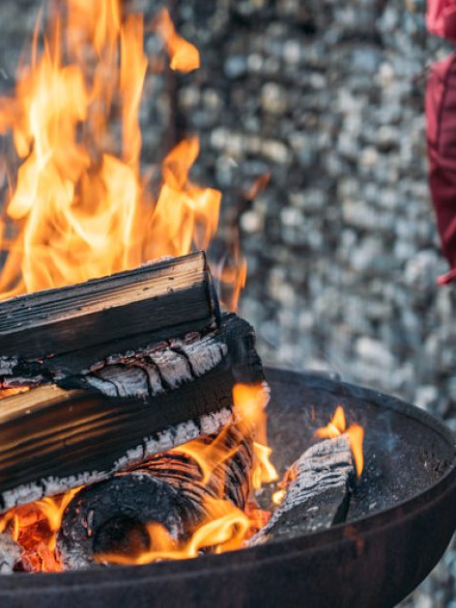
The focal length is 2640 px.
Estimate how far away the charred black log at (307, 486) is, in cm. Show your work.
Opposite edges: (346, 437), (251, 545)
Physical size ≈ 7.5 cm
Size in the image = √((346 − 251)² + (545 − 437)²) = 144 px
Depth = focal length × physical size / size in the image = 2640 × 7.5 / 144 = 137.5 cm
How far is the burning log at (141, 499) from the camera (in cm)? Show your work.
Opposite edges: (55, 541), (251, 468)
Physical size ≈ 10.7 cm
Size in the image = √((251 − 55)² + (541 − 468)²) = 209 px
Depth = focal length × physical size / size in the image = 2640 × 10.7 / 209 = 135.2 cm
